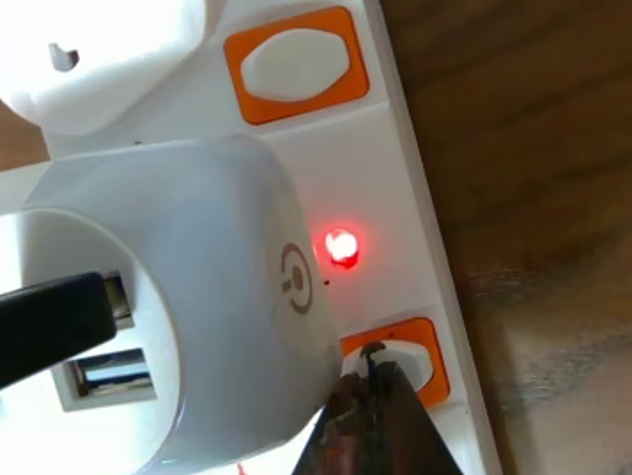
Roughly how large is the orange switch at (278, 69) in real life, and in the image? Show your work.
True size ~ 2.3 cm
Endpoints: (232, 82), (360, 48)
Size in pixels = sqrt((360 - 232)**2 + (82 - 48)**2) = 132 px
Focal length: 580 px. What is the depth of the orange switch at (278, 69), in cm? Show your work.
Depth = focal length * true size / size in pixels = 580 * 2.3 / 132 = 10.1 cm
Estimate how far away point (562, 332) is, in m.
0.11
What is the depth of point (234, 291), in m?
0.07
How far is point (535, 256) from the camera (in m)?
0.11
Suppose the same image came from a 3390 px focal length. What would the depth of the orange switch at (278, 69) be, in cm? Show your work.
Depth = focal length * true size / size in pixels = 3390 * 2.3 / 132 = 59.1 cm
